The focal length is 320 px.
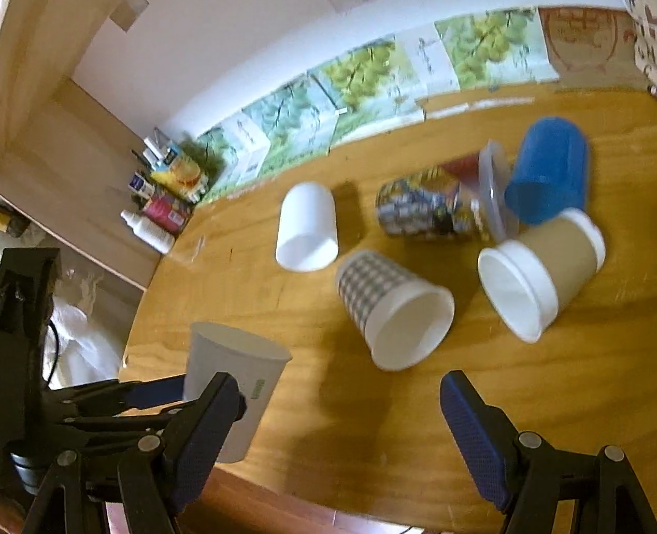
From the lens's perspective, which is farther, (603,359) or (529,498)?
(603,359)

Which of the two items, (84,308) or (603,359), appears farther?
(84,308)

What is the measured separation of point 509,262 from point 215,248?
0.452 m

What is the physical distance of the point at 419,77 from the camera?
16.69 inches

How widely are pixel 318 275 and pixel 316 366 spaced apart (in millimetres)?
102

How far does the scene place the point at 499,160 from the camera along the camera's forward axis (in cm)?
20.9

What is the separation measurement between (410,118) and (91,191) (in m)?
0.604

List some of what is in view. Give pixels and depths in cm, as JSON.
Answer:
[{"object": "brown-sleeved cup", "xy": [540, 268], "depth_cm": 16.2}, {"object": "bench", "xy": [568, 416], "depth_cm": 15.6}, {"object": "blue cup", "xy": [550, 179], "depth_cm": 19.1}]

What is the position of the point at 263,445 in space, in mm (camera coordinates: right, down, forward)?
(-66, 175, 276)

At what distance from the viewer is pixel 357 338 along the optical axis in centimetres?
28.4

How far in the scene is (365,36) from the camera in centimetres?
37.7

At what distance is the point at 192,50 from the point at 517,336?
23.92 inches

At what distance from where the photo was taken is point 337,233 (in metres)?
0.334

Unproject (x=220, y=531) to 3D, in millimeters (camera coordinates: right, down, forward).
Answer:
(-487, 1123, 968)

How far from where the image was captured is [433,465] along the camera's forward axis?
0.192 m

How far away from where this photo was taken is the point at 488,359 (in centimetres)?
21.2

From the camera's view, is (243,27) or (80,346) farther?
(80,346)

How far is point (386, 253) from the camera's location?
12.41 inches
